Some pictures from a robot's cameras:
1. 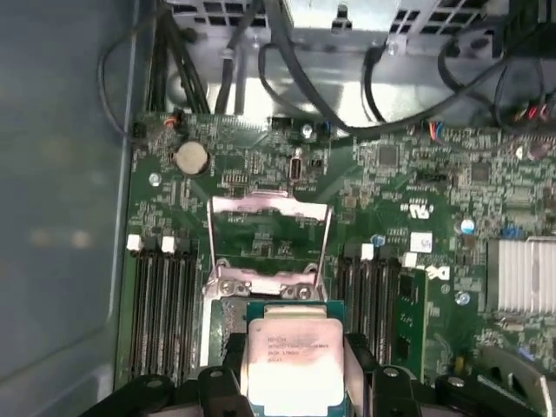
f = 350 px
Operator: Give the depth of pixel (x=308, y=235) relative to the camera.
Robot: 21.4 centimetres
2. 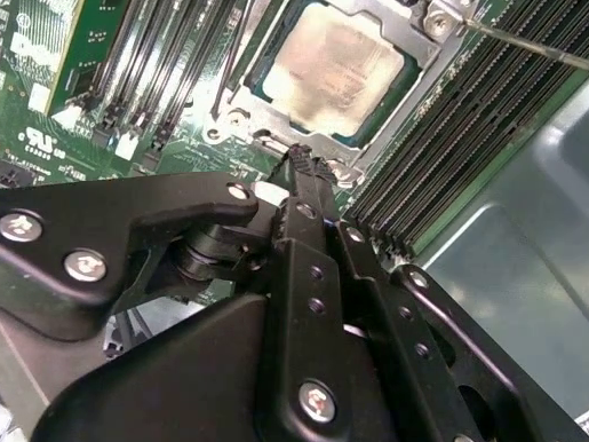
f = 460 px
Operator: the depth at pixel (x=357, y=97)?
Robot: 17.6 centimetres
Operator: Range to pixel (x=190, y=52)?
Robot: 16.8 centimetres
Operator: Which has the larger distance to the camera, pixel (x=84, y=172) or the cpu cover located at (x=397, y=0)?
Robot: Pixel (x=84, y=172)
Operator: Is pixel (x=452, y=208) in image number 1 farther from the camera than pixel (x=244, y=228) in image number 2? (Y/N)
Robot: Y
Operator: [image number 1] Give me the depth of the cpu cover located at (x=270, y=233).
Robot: 21.5 centimetres
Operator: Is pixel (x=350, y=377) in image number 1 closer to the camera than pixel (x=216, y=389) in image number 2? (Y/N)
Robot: N
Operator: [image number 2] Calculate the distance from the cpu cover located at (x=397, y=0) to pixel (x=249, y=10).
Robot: 5.3 centimetres
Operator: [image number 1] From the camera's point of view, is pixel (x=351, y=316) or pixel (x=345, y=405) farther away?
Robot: Pixel (x=351, y=316)
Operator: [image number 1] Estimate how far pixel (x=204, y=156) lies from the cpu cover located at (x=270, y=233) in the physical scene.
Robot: 6.2 centimetres
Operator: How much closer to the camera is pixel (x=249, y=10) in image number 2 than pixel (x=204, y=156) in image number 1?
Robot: 5.2 centimetres
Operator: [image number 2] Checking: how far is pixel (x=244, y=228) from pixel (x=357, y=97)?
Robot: 8.9 centimetres
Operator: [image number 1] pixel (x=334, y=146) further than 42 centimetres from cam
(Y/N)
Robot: N
